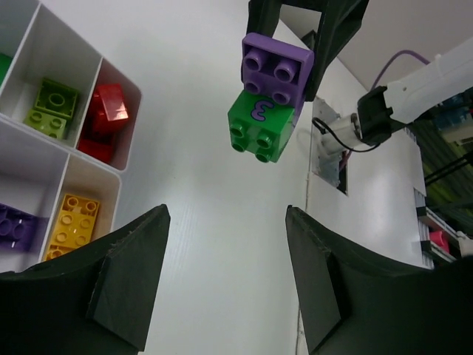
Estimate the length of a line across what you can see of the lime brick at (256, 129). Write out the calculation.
Actual span ≈ 3.3 cm
Edges: (248, 151), (270, 98)
Span in pixels = √((270 - 248)² + (151 - 98)²) = 57 px
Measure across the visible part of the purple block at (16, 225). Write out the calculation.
Actual span ≈ 3.4 cm
Edges: (13, 249), (19, 210)
Span in pixels = √((19 - 13)² + (249 - 210)²) = 39 px
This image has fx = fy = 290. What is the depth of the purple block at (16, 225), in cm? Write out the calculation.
Distance from the camera = focal length · actual span / span in pixels = 290 · 3.4 / 39 = 25.3 cm
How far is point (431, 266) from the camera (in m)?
0.83
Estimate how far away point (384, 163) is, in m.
0.81
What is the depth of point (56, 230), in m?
0.26
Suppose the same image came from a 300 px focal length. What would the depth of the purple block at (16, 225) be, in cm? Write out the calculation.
Distance from the camera = focal length · actual span / span in pixels = 300 · 3.4 / 39 = 26.2 cm
